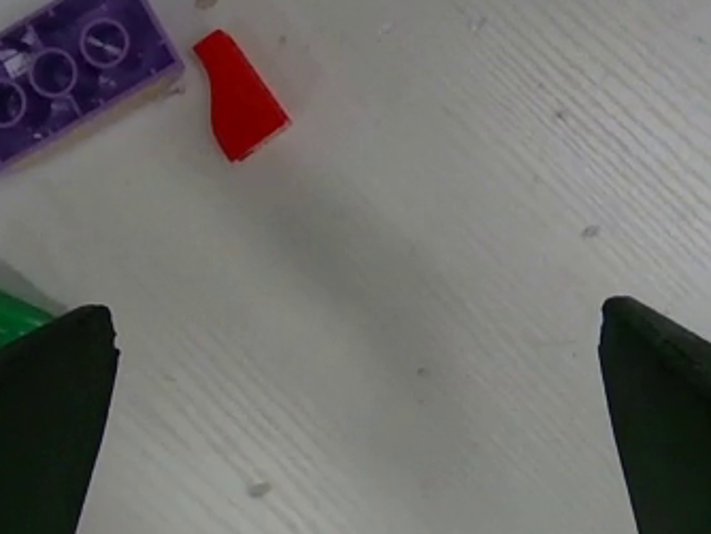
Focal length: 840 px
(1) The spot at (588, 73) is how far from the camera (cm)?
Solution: 23.7cm
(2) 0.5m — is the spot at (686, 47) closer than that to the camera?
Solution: Yep
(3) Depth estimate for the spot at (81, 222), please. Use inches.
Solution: 9.8in
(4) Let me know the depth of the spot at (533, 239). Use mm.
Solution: 243mm
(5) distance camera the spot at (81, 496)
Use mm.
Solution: 136mm
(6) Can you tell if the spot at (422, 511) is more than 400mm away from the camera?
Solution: Nope
